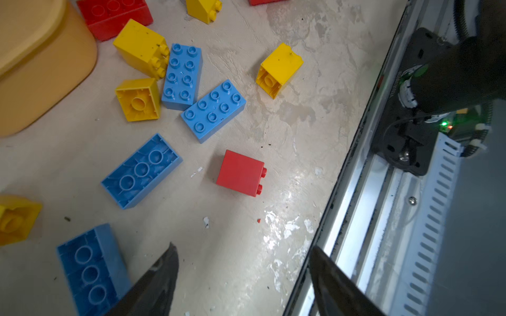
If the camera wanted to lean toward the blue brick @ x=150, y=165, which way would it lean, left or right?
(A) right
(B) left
B
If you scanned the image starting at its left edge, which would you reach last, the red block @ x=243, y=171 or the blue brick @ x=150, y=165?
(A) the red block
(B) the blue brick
A
